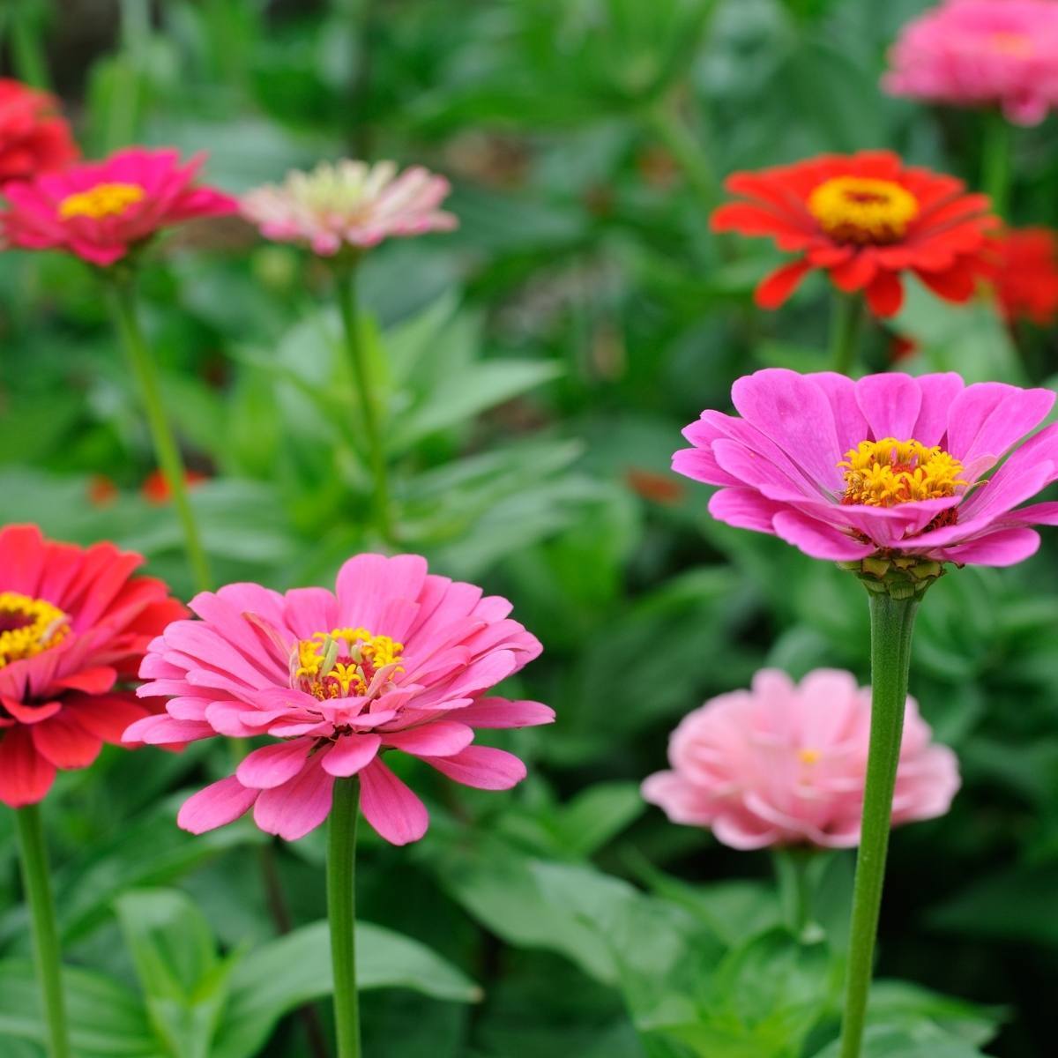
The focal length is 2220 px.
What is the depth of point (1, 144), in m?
0.580
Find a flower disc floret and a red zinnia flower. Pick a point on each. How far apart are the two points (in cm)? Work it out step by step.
Flower disc floret: pixel (898, 473), depth ≈ 40.2 cm
Red zinnia flower: pixel (862, 227), depth ≈ 53.4 cm
Difference in the image plane ≈ 6.4 cm
Depth difference = 53.4 - 40.2 = 13.2 cm
Distance = √(difference in the image plane² + depth difference²) = √(6.4² + 13.2²) = 14.7 cm
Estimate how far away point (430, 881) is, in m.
0.602
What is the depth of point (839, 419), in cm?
41.5
